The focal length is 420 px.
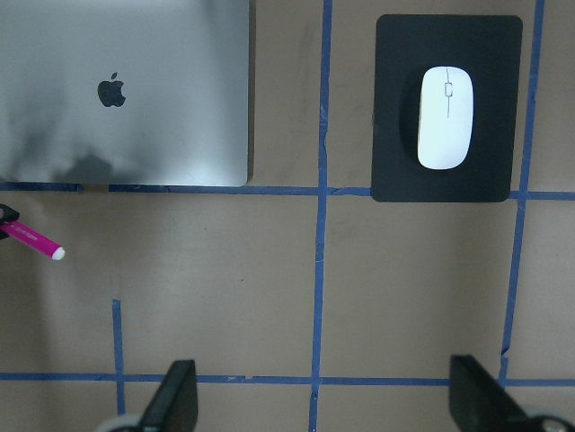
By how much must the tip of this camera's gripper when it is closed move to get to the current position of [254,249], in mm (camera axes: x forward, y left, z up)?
(343, 54, 17)

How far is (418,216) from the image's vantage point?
0.50 meters

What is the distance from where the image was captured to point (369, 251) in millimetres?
505

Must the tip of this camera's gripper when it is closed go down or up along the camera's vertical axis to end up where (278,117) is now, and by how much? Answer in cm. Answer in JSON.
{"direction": "up", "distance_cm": 17.1}

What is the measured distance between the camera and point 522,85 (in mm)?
477

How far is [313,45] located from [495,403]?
430mm

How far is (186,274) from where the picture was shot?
1.664ft

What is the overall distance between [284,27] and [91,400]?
51.4cm

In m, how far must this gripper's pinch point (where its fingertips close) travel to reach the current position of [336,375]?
0.40

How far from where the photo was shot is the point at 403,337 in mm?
523

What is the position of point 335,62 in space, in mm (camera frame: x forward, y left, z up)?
(471, -52, 173)

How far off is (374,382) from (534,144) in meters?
0.35

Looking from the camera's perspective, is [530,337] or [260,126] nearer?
[260,126]

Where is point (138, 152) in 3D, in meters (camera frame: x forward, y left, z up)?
(0.476, 0.172, 0.072)

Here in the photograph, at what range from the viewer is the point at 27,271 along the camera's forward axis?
1.657 feet

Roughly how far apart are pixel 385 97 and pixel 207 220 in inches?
9.92

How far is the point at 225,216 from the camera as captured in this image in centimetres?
49.7

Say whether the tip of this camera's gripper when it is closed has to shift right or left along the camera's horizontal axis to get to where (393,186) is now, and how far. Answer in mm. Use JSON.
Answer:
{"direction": "right", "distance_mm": 112}

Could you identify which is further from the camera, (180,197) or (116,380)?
(116,380)

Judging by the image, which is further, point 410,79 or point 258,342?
point 258,342

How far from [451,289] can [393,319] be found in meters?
0.08

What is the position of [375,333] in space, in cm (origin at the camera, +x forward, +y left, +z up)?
(52.2, -10.7, -14.6)

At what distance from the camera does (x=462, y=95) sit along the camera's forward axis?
456mm

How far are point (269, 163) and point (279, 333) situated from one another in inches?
8.28

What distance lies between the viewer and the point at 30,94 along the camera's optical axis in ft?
1.53
